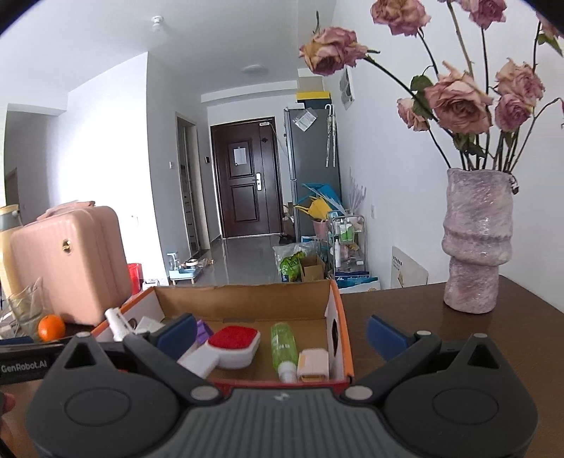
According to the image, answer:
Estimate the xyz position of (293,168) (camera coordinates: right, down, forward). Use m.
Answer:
(0.116, -0.967, 2.836)

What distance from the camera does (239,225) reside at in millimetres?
4775

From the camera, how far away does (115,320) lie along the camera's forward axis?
0.309 m

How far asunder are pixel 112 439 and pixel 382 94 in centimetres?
156.1

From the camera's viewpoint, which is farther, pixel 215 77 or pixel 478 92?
pixel 215 77

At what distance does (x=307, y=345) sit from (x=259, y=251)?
3527mm

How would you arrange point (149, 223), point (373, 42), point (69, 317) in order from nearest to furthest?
1. point (69, 317)
2. point (373, 42)
3. point (149, 223)

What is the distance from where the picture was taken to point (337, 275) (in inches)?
75.77

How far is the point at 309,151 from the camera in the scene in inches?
108.74

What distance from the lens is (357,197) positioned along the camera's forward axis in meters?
2.085

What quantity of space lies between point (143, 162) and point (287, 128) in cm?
160.4

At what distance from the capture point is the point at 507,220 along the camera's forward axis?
0.295m

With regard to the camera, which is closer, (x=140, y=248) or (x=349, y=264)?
(x=349, y=264)

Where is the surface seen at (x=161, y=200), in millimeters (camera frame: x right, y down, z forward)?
(-1368, -608, 2695)

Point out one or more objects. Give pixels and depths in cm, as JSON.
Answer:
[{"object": "pale pink rectangular case", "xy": [313, 363], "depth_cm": 26.2}]

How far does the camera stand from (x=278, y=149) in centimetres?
438.0

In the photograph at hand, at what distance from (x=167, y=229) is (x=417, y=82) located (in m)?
2.998

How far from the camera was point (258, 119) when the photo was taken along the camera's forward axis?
13.849 feet
